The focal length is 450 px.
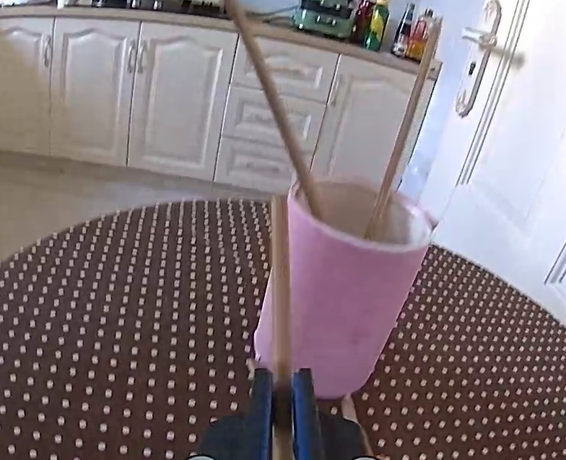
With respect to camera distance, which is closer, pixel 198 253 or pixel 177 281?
pixel 177 281

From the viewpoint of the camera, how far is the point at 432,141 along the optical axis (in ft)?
5.140

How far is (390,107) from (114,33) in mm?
1121

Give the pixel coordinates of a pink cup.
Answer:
(341, 302)

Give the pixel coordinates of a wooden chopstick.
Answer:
(280, 274)

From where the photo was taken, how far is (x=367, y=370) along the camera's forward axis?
0.803 feet

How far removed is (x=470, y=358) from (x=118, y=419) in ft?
0.799

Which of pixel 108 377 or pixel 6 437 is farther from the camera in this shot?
pixel 108 377

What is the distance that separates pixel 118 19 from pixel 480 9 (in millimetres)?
1329

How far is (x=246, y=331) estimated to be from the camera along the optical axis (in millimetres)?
279

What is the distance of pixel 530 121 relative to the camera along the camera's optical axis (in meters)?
0.602

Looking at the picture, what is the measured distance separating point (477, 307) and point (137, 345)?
0.916 feet

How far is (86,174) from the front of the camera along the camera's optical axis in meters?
1.826

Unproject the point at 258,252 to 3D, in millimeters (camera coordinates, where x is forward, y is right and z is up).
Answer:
(362, -20, -18)

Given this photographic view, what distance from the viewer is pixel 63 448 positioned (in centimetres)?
17.6

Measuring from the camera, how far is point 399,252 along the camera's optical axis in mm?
197

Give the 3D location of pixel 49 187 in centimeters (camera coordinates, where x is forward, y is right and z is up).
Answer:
(168.6, -97.7, 19.6)

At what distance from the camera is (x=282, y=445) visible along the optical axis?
4.16 inches

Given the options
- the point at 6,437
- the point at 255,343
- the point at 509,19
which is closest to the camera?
the point at 6,437

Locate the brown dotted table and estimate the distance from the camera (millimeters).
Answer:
[49, 375], 211 millimeters
